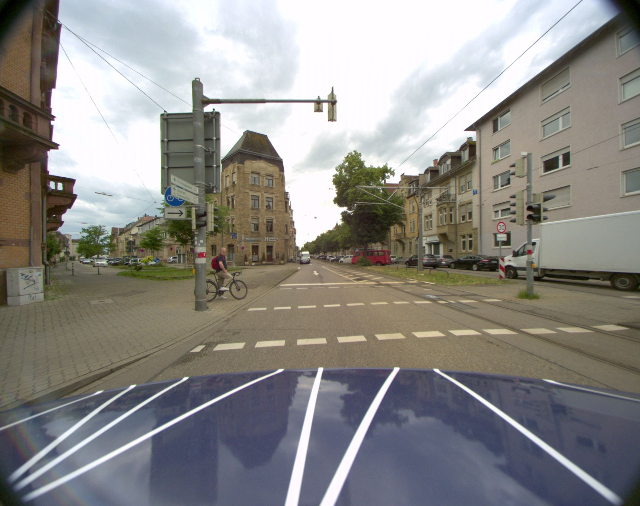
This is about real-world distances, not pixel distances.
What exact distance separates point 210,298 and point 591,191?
23889 millimetres

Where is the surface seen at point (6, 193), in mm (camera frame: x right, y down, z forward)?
(-8937, -1753, 6378)

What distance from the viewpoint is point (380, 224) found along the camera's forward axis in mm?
24318

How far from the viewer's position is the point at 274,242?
35445mm

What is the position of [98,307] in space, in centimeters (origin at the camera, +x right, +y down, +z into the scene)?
(-667, 157, 674)

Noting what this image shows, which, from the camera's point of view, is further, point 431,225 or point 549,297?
point 431,225

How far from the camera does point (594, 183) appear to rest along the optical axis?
15.0m

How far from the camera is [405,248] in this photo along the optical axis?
41749 mm

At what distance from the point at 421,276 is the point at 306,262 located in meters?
28.3

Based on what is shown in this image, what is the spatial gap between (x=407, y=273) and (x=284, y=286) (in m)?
11.0

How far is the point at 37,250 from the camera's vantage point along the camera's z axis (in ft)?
23.4

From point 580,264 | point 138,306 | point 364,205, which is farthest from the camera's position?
point 364,205

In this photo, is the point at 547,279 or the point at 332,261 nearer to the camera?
the point at 547,279

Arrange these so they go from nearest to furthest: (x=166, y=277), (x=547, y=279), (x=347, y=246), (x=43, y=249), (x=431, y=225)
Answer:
(x=43, y=249)
(x=547, y=279)
(x=166, y=277)
(x=347, y=246)
(x=431, y=225)

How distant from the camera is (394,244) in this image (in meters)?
46.8

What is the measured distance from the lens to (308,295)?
9079mm

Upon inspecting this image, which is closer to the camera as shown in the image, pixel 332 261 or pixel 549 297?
pixel 549 297

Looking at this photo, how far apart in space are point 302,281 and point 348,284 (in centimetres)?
294

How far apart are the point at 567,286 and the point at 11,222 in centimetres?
2195

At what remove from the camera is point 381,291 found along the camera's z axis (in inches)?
396

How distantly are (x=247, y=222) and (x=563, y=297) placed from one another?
32648 mm

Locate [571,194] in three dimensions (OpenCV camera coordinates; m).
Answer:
(18.12, -4.42, 16.27)

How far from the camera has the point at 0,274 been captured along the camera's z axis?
6.23 metres
